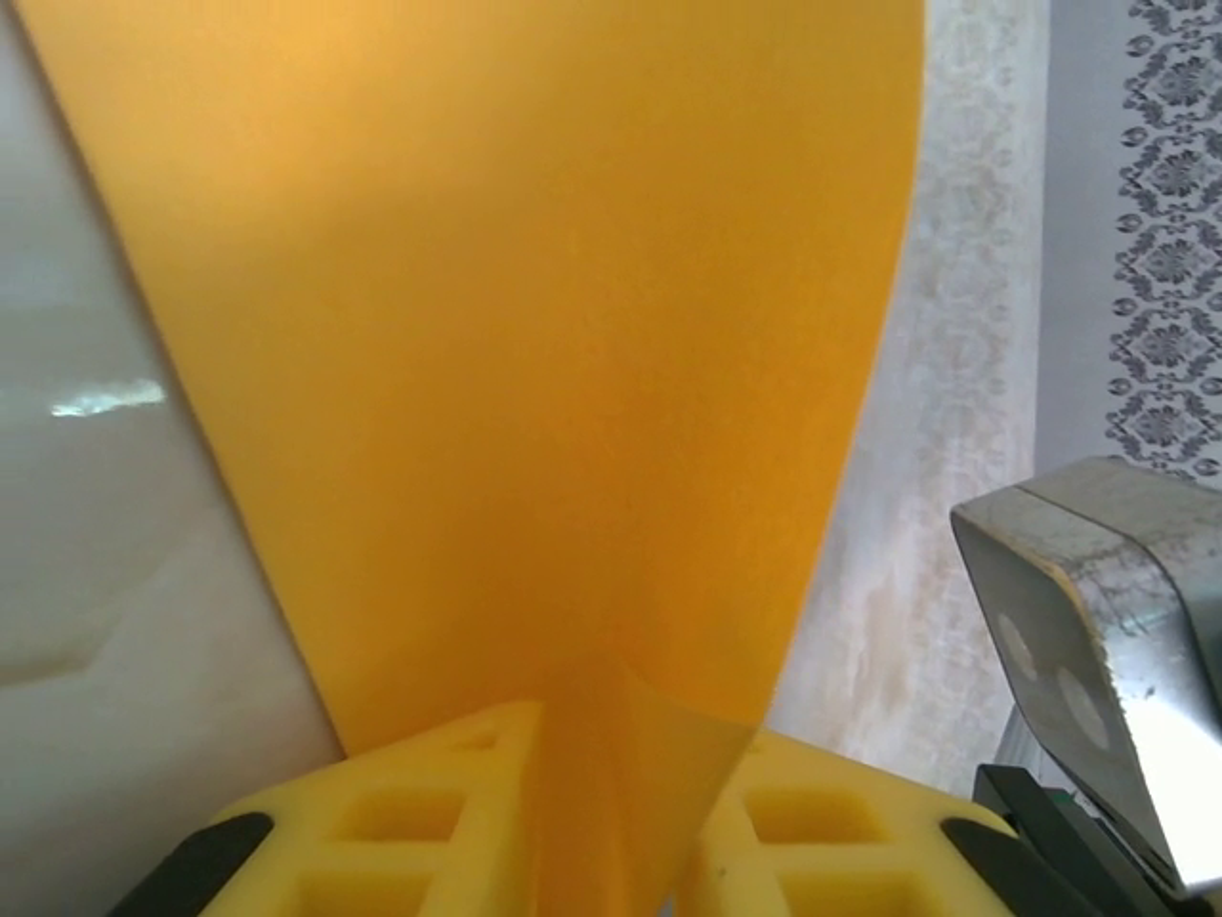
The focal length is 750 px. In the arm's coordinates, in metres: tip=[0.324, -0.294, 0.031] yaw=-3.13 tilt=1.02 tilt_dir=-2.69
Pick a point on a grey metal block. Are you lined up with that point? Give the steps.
Grey metal block: pixel (1100, 650)
Spot straight below the gripper: (516, 711)
Error right in the image: about 0.015 m
Error up in the image: about 0.017 m
Image right, in the arm's axes = (cos(yaw), sin(yaw)) = (cos(-3.13), sin(-3.13)) = (-1.000, -0.012)
Image up, in the arm's axes = (-sin(yaw), cos(yaw)) = (0.012, -1.000)
Move = error right * image right + error up * image up = 0.015 * (-1.000, -0.012) + 0.017 * (0.012, -1.000) = (-0.015, -0.017) m
Goal = tip + move = (0.324, -0.294) + (-0.015, -0.017) = (0.309, -0.311) m
Length of the move = sqrt((-0.015)^2 + (-0.017)^2) = 0.023 m
Lined up (within 0.02 m)? 0.023 >= 0.02, so no
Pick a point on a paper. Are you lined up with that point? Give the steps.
Paper: pixel (516, 325)
Spot straight below the gripper: (516, 711)
Error right in the image: about 0.000 m
Error up in the image: about 0.052 m
Image right, in the arm's axes = (cos(yaw), sin(yaw)) = (cos(-3.13), sin(-3.13)) = (-1.000, -0.012)
Image up, in the arm's axes = (-sin(yaw), cos(yaw)) = (0.012, -1.000)
Move = error right * image right + error up * image up = 0.000 * (-1.000, -0.012) + 0.052 * (0.012, -1.000) = (0.001, -0.052) m
Goal = tip + move = (0.324, -0.294) + (0.001, -0.052) = (0.325, -0.346) m
Length of the move = sqrt(0.001^2 + (-0.052)^2) = 0.052 m
Lined up (within 0.02 m)? 0.052 >= 0.02, so no
